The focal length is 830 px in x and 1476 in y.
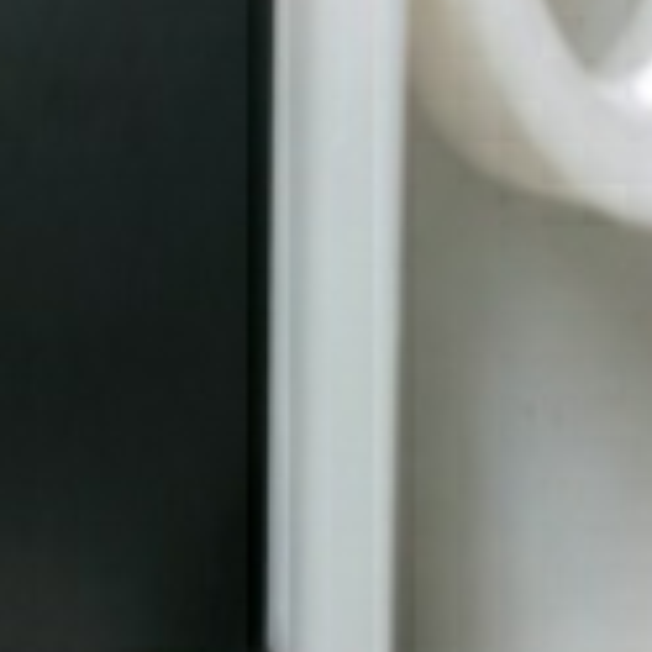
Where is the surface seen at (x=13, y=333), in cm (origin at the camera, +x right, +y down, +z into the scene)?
(-4.1, 0.1, 10.5)

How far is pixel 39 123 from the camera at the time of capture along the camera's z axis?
0.103m

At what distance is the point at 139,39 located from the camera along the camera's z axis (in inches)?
4.09

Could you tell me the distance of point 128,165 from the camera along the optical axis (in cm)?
10.5

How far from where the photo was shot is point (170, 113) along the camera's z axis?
10.5 cm

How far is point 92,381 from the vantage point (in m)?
0.107

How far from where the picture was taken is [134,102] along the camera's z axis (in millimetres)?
105

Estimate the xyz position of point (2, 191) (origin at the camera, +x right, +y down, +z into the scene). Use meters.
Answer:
(-0.041, -0.010, 0.103)

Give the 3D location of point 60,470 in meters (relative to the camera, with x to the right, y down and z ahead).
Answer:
(-0.035, 0.011, 0.108)

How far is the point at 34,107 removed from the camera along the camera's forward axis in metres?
0.103

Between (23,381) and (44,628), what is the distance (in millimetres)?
19

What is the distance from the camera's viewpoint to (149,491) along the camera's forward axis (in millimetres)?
109

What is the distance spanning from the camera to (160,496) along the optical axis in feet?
0.359
